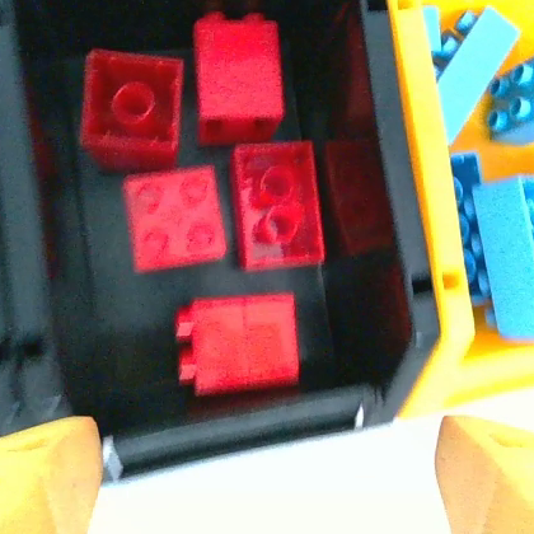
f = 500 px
**Question:** If you trim the photo inward from its left edge, which gets cut off first, the small red plastic studded brick at (240, 337) or the small red plastic lego brick at (131, 113)?
**Answer:** the small red plastic lego brick

**Question:** Which way should the gripper move sideways to back away from the small red plastic lego brick at (131, 113), right or left, from the camera's view?
**Answer:** right

**Question:** A curtain is lowered over the photo from its top edge. Which of the small red plastic studded brick at (240, 337) or the small red plastic lego brick at (131, 113) gets covered first?
**Answer:** the small red plastic lego brick

